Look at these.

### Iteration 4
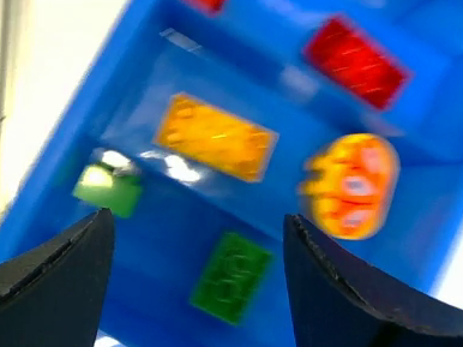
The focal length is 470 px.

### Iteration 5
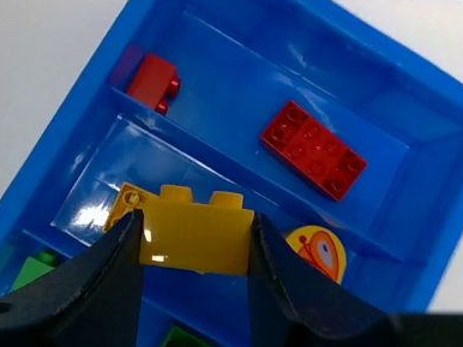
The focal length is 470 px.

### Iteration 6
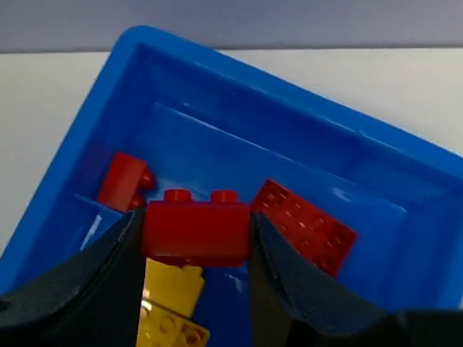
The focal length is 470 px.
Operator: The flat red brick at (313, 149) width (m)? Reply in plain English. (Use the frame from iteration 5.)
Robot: The physical width of the flat red brick at (313, 149) comes out to 0.034 m.
